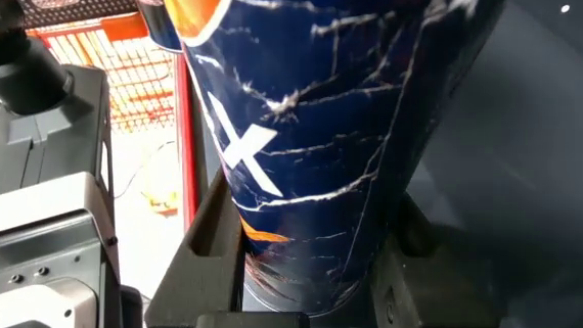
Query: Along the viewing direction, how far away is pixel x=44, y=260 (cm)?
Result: about 34.1 cm
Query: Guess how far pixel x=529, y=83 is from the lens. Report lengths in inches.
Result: about 10.4 in
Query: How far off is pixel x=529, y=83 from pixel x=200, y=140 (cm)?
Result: about 25.5 cm
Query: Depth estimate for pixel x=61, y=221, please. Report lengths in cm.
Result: about 33.9 cm
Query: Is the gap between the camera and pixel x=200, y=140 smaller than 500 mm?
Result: yes
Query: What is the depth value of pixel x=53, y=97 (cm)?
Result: about 40.4 cm
